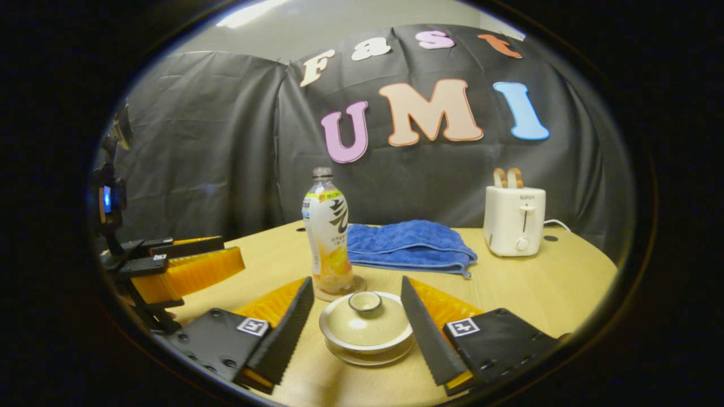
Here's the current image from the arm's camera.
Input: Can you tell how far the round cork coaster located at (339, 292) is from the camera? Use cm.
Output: 25.0
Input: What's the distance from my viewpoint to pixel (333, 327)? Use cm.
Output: 12.4
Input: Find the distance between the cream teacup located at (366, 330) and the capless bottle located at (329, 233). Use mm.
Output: 145
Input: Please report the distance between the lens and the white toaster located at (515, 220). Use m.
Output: 0.263
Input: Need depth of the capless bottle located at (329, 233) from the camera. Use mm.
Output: 230
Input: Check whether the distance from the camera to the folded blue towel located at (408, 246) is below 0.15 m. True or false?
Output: false
